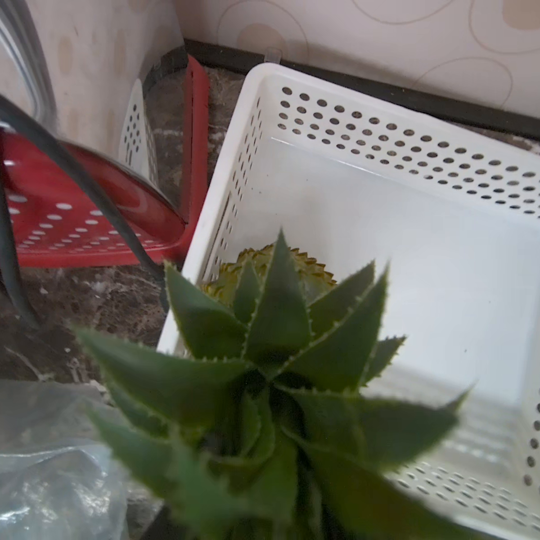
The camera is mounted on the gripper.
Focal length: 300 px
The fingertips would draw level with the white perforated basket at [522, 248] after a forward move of 221 mm.
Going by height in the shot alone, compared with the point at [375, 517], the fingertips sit higher.
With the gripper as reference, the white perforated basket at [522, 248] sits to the right.
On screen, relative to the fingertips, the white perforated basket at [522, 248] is higher.
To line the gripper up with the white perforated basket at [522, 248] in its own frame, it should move 252 mm right and 32 mm down.
